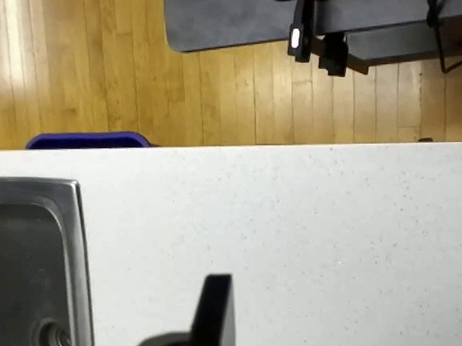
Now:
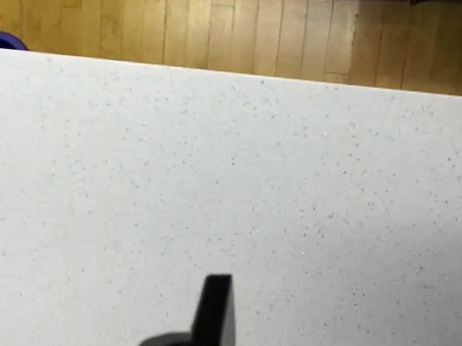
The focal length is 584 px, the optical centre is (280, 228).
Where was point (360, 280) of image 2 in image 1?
[424, 293]
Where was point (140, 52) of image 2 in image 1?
[235, 130]
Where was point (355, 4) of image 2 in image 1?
[418, 64]
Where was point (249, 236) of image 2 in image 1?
[333, 267]
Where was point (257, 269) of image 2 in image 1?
[342, 293]
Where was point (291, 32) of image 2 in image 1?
[364, 96]
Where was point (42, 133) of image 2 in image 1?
[172, 205]
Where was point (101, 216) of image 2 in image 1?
[220, 263]
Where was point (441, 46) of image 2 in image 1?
out of view
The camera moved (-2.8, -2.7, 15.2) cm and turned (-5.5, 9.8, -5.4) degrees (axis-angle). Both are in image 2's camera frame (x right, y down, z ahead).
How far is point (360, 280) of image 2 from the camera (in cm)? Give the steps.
In image 1: (424, 293)
Lens distortion: small
Without the rotation = (424, 293) rotated by (5.5, -9.8, 5.4) degrees = (317, 244)
Parallax in x = 317 - 360 = -43 px
Pixels from centre = 317 - 280 = 37 px
Depth = (focal length * move right - pixels from centre * move ahead) / parallax = (584 * (-2.8) - 37 * 15.2) / (-43) = (-1635.2 - 562.4) / (-43) = -2197.6 / (-43) = 51.1 cm
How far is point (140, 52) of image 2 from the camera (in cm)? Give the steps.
In image 1: (235, 130)
Lens distortion: small
Without the rotation = (235, 130) rotated by (5.5, -9.8, 5.4) degrees = (143, 59)
Parallax in y = 59 - 52 = 7 px, too small to triangulate
Depth by eye: about 145.6 cm
